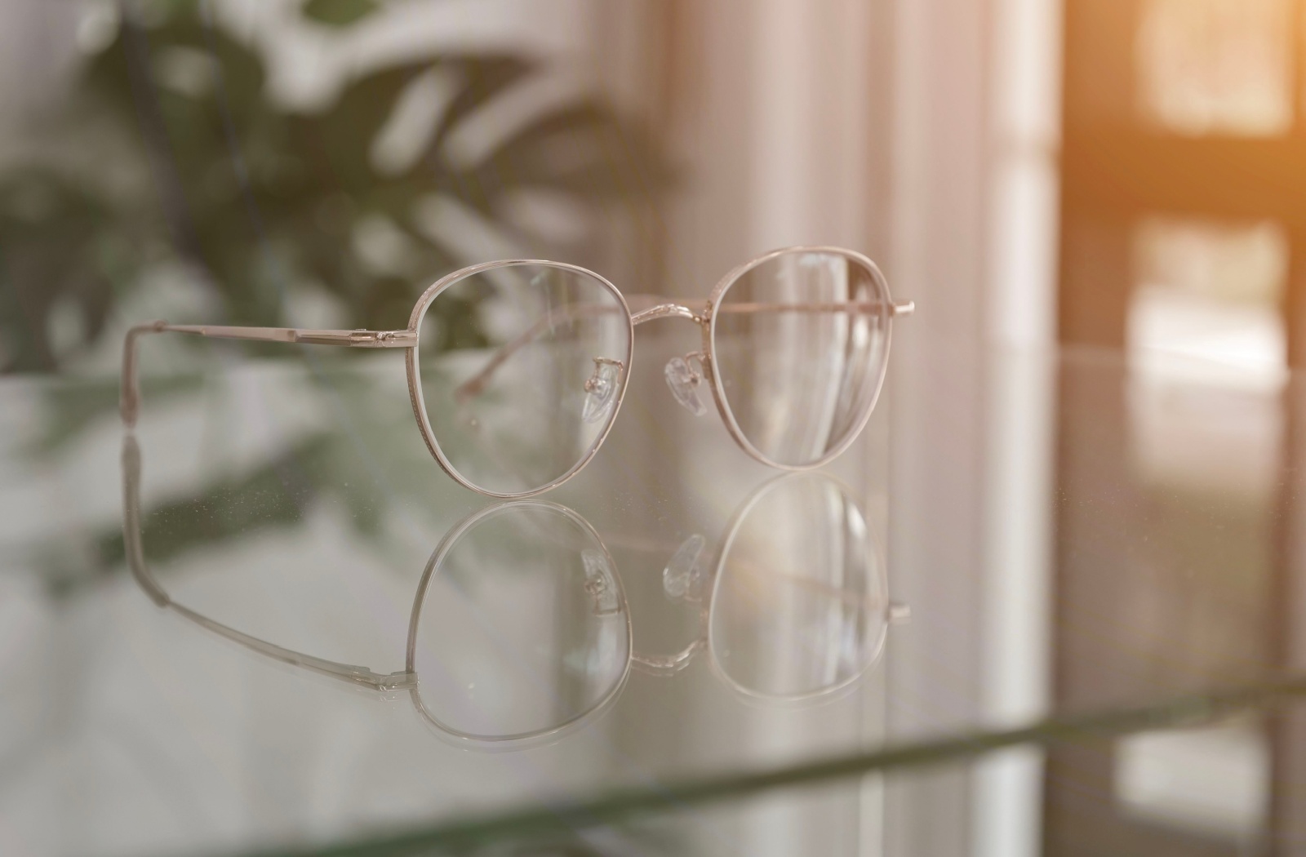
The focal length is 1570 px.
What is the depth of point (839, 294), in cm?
39.7
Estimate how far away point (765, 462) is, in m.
0.366
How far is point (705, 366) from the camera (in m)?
0.375
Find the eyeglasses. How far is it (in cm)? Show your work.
Pixel: (579, 339)
Opposite edges: (122, 391), (886, 352)
Apparent size = sqrt((886 - 122)**2 + (391 - 352)**2) = 765 px
True size ~ 18.9 cm
Depth = focal length * true size / apparent size = 1570 * 18.9 / 765 = 38.8 cm
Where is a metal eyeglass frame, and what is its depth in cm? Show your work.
Pixel: (526, 337)
Opposite edges: (127, 363), (891, 337)
Apparent size = sqrt((891 - 127)**2 + (363 - 337)**2) = 764 px
True size ~ 18.0 cm
Depth = focal length * true size / apparent size = 1570 * 18.0 / 764 = 37.0 cm
